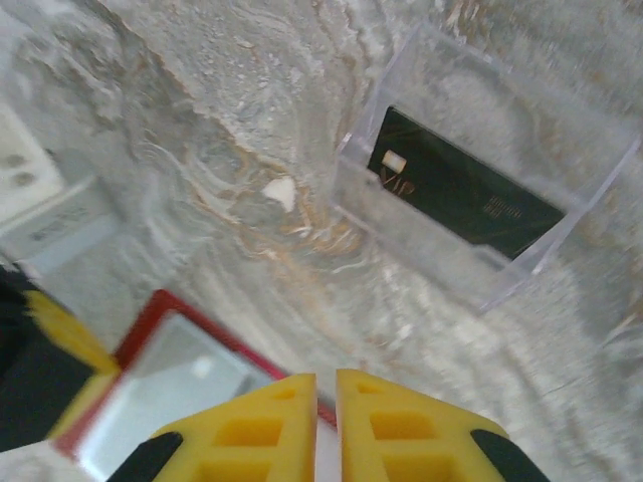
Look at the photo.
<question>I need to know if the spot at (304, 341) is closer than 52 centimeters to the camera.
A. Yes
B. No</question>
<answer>A</answer>
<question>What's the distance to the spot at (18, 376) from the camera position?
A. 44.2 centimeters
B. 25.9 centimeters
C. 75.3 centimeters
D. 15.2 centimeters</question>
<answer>D</answer>
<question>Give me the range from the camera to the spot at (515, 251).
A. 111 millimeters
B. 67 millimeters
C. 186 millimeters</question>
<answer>C</answer>
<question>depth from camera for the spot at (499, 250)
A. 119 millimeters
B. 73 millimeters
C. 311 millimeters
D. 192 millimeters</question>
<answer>D</answer>
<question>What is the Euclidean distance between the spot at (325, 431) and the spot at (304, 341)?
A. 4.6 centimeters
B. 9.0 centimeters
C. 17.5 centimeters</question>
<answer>A</answer>
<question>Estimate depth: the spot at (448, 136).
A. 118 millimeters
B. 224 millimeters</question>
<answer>B</answer>
